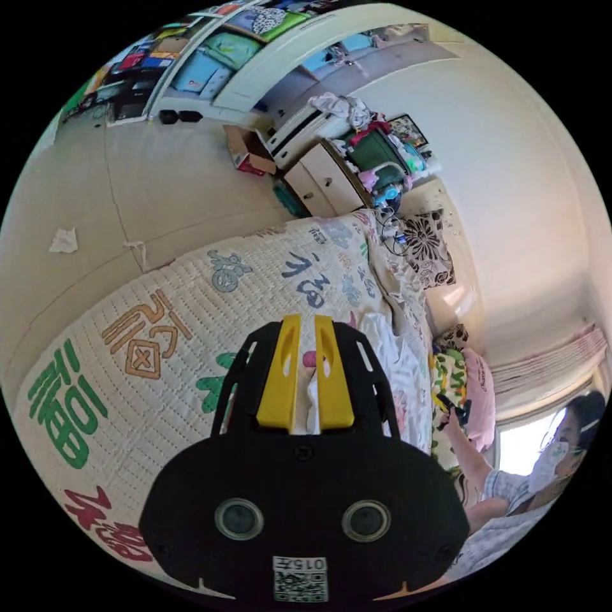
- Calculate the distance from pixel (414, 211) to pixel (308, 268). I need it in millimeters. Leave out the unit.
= 1259
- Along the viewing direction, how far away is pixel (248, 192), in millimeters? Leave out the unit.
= 864
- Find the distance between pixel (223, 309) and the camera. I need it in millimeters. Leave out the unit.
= 192
